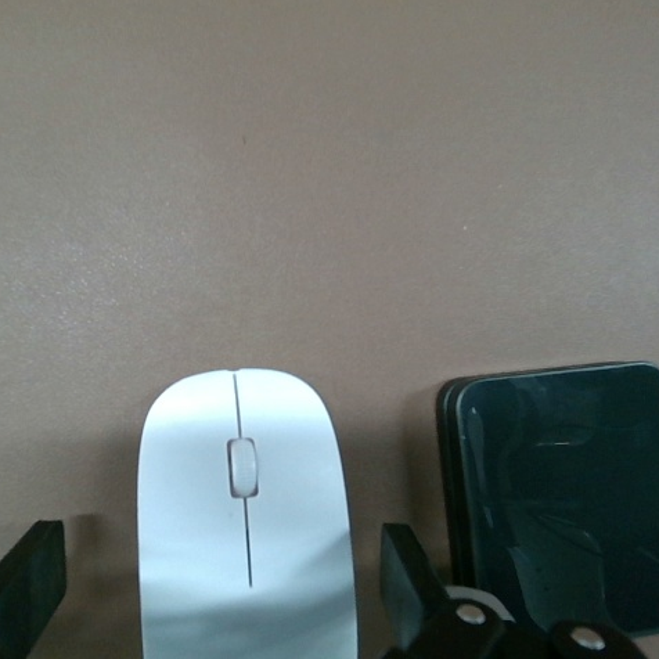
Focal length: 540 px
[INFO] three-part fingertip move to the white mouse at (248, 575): Right by 0.8 cm, down by 0.1 cm, back by 2.0 cm
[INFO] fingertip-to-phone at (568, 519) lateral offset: Right by 10.5 cm
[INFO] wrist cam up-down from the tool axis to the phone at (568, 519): Up by 0.5 cm
